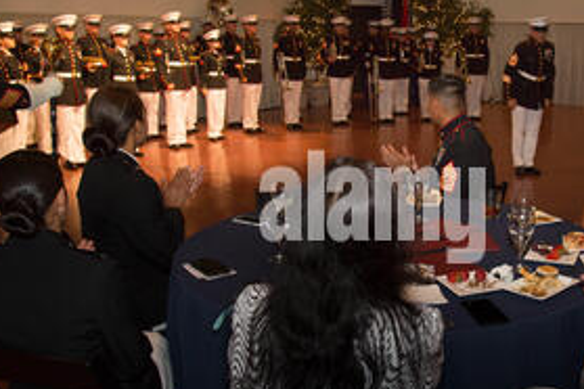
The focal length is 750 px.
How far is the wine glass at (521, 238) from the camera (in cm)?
290.0
